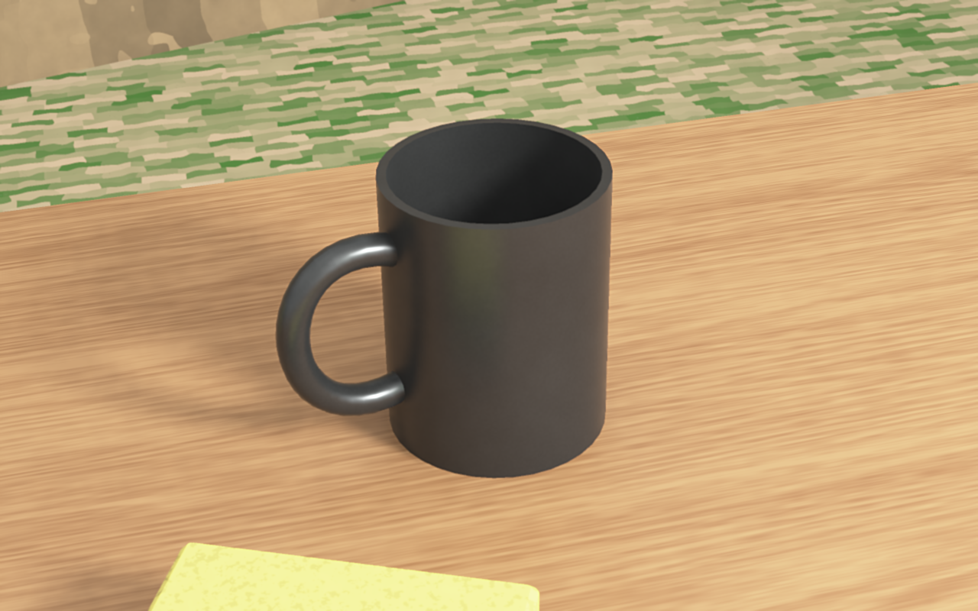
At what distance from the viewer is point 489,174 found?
0.515 metres

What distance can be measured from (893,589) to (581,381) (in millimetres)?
108

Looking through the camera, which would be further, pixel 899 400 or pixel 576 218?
pixel 899 400

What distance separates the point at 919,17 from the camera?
9.242 ft

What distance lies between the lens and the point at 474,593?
413mm

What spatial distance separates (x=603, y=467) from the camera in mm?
500

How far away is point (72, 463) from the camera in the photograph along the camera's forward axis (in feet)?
1.658

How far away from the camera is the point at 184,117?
2527 mm

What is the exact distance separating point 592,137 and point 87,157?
1.848m

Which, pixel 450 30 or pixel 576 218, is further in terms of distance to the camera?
pixel 450 30

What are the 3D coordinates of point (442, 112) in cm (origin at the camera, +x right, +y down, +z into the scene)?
(-7.1, -29.8, 252.7)

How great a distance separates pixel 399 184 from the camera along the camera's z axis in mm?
496

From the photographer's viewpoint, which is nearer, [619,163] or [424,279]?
[424,279]

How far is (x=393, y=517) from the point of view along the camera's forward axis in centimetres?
48.1

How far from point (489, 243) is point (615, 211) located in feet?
0.622

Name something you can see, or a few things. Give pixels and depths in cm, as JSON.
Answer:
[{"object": "mug", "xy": [477, 298], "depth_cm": 46.2}]

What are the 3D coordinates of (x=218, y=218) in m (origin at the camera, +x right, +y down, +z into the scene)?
(-0.105, -0.034, 0.634)

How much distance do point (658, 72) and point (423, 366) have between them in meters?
2.211
